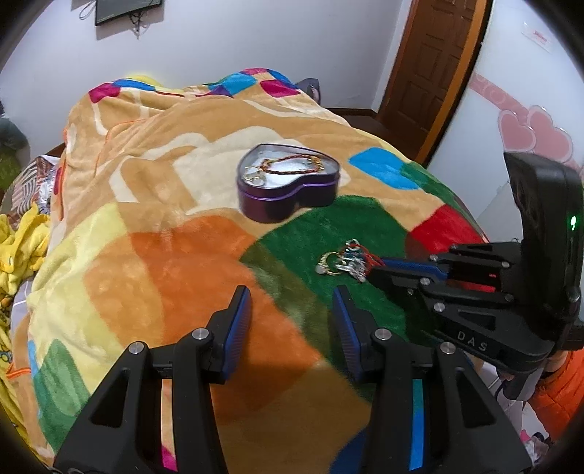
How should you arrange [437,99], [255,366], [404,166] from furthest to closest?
[437,99]
[404,166]
[255,366]

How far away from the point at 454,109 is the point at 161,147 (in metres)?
1.244

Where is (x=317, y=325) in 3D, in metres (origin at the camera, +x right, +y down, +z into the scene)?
(0.016, 0.058, 0.135)

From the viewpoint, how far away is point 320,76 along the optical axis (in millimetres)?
1430

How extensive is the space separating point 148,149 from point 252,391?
0.976 feet

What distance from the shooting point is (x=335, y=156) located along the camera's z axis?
286 millimetres

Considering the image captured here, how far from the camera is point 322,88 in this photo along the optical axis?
60.47 inches

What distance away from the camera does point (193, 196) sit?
0.688 feet

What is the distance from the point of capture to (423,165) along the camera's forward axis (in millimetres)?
1093

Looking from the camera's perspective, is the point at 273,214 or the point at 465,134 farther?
the point at 465,134

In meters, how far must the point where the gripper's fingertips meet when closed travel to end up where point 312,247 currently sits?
0.058

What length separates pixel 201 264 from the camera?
0.446 feet

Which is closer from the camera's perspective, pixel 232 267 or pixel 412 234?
pixel 232 267

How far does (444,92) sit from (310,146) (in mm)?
1760

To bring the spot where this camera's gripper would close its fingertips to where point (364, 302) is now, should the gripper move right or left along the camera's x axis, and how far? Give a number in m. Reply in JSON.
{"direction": "right", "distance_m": 0.052}

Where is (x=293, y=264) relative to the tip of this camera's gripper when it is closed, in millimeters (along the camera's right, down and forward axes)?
(1, -12, 39)

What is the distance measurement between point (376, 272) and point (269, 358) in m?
0.098

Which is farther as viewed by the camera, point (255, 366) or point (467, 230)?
point (467, 230)

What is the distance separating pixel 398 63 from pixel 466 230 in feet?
6.839

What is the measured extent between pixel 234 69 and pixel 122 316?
60.32 inches

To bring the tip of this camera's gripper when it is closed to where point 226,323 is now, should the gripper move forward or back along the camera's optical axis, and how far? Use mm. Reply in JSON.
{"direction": "back", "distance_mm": 43}

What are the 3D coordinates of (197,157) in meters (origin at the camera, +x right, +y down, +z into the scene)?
(-0.117, -0.096, 0.249)

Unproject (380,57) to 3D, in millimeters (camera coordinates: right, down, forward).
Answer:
(804, -1618, 1446)

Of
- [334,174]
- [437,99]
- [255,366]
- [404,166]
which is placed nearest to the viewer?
[255,366]

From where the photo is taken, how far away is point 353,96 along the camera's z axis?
5.685 ft

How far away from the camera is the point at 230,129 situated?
0.918 feet

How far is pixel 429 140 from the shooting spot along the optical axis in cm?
97.7
